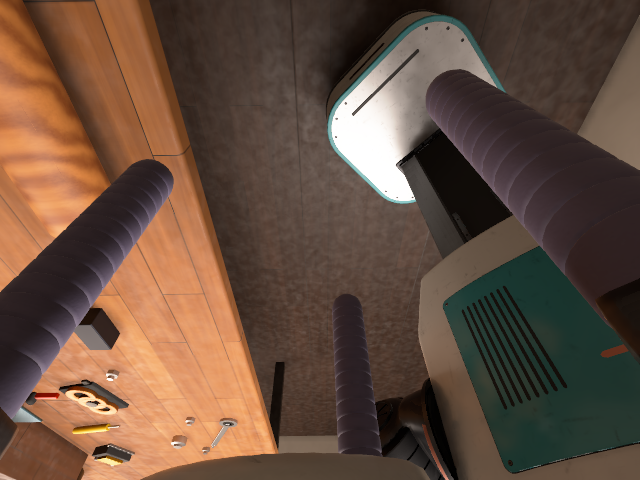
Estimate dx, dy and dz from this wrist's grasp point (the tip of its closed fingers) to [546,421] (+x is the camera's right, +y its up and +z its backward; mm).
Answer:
(200, -174, -130)

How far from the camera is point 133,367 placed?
0.95 m

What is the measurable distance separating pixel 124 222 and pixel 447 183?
86.7 centimetres

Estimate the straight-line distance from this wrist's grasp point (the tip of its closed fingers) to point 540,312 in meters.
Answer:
0.30

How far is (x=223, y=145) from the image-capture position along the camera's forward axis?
1309 millimetres

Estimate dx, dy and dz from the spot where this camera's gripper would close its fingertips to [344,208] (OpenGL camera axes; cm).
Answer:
(12.3, 13.8, -137.7)

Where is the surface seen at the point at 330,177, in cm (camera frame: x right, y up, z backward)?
(4.8, 28.4, -140.9)

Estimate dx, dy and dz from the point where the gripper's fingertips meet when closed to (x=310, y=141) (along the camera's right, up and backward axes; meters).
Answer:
(-0.037, 0.397, -1.161)

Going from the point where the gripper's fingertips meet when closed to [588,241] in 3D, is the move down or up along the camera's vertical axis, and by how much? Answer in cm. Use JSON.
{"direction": "down", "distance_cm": 1.6}

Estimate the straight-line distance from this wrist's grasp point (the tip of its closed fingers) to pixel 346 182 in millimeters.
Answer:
1316

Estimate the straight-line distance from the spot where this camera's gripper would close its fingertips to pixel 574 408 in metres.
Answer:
0.29

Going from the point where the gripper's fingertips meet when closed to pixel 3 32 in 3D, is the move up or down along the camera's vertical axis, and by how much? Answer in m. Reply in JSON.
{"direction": "up", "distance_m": 0.210}

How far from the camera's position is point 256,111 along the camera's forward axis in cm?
122.2

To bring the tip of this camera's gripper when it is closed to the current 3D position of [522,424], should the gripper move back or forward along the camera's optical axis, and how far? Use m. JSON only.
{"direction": "forward", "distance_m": 0.143}

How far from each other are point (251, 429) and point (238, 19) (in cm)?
152.9

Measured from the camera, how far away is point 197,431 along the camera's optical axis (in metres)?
1.28

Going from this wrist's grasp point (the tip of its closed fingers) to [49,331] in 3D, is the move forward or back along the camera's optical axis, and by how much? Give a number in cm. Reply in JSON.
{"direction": "back", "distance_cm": 7.2}

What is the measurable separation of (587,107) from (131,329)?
1775mm

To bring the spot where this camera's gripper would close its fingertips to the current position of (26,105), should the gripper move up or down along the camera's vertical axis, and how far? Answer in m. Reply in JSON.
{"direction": "up", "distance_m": 0.146}

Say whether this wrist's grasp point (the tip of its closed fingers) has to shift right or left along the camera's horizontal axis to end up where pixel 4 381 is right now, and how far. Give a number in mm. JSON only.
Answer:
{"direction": "left", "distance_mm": 56}
